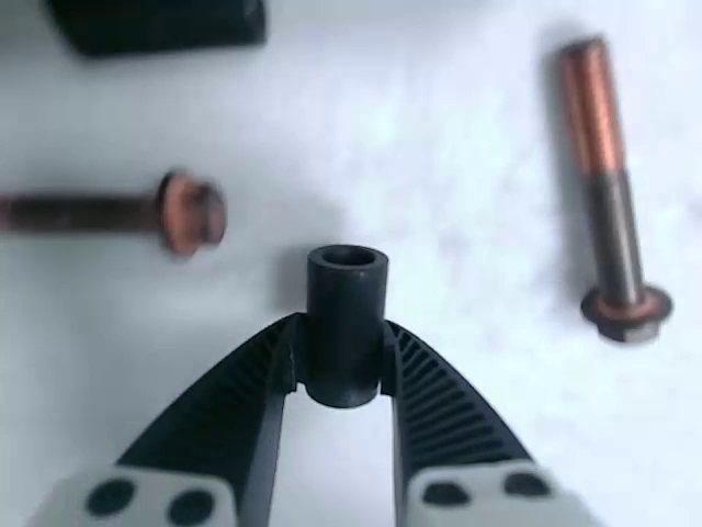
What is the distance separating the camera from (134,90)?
4.18 inches

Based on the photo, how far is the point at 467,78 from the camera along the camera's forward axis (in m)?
0.11

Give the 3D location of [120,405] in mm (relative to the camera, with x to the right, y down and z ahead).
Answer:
(-74, 44, 153)

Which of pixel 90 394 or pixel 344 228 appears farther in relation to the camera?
pixel 90 394

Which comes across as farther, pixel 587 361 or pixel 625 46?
pixel 587 361

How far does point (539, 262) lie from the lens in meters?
0.13

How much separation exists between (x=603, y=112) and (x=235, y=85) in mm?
78

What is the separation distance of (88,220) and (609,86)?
0.382 feet

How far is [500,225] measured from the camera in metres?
0.12

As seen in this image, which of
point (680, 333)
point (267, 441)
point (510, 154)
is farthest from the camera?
point (680, 333)

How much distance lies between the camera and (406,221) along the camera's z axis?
123mm

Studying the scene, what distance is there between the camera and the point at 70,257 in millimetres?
126

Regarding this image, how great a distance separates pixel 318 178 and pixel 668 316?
9.6cm

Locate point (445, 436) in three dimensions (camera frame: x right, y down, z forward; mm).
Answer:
(16, 31, 90)

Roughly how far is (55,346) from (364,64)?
11.5 cm

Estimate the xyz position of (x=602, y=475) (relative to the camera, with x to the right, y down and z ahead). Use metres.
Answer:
(0.087, 0.076, 0.178)

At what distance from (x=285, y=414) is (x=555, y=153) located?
109 mm

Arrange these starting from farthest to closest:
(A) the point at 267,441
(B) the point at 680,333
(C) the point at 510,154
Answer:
(B) the point at 680,333 → (C) the point at 510,154 → (A) the point at 267,441

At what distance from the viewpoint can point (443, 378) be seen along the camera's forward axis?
10.7 centimetres

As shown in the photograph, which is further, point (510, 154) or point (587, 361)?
point (587, 361)

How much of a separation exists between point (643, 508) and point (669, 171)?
0.14 metres

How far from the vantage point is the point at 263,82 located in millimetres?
106

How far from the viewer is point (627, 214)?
4.59 inches
